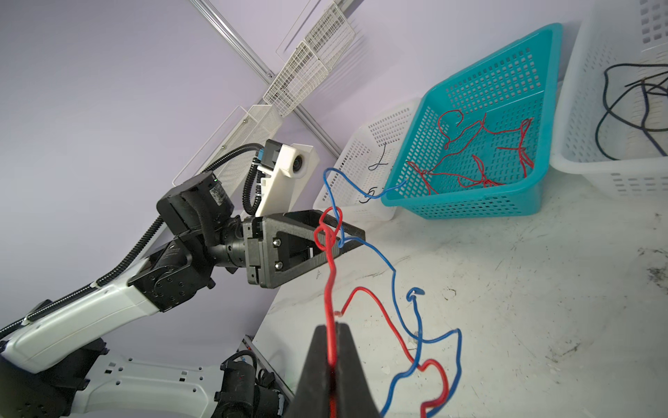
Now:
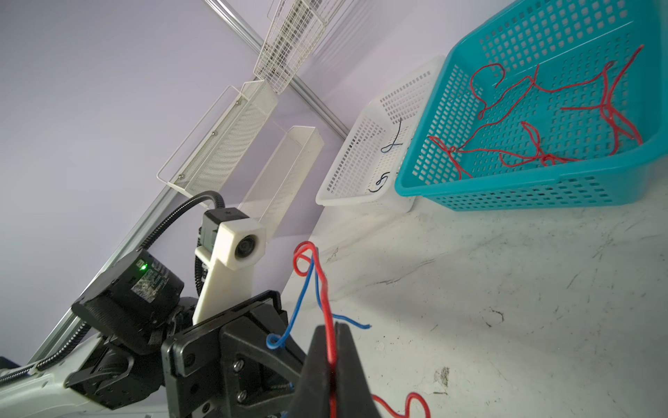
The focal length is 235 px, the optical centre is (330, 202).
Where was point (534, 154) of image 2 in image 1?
[480, 179]
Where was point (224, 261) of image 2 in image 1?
moved
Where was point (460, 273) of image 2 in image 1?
[428, 265]
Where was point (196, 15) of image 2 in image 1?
[212, 45]
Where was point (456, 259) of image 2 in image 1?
[426, 255]
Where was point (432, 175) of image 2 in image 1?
[409, 191]
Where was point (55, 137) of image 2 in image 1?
[84, 145]
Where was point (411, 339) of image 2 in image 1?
[392, 315]
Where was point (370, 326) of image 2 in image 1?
[359, 309]
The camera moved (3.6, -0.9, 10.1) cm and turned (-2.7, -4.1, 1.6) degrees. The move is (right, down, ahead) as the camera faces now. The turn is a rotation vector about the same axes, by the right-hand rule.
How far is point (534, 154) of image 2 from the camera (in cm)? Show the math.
Same point in image 1: (480, 179)
Lens distortion: small
With the camera's turn undone = (480, 179) rotated by (2.7, 4.1, -1.6) degrees = (505, 162)
Shift in x = 505 - 534 = -29 px
Pixels from centre = 505 - 330 = 175 px
Depth = (focal length * move right - pixels from centre * move ahead) / shift = (235 * 3.6 - 175 * 10.1) / (-29) = (846 - 1767.5) / (-29) = -921.5 / (-29) = 31.8 cm
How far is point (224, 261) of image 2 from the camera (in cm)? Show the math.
Same point in image 1: it moved, so can't triangulate
Depth ≈ 17.2 cm
